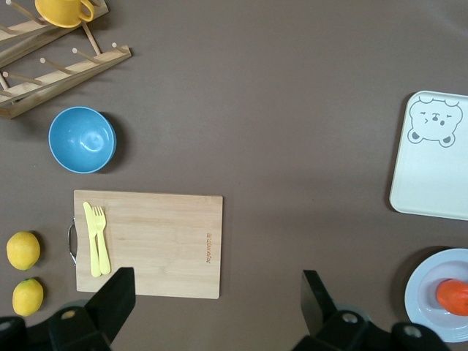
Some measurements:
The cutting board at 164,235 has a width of 32.3 centimetres.
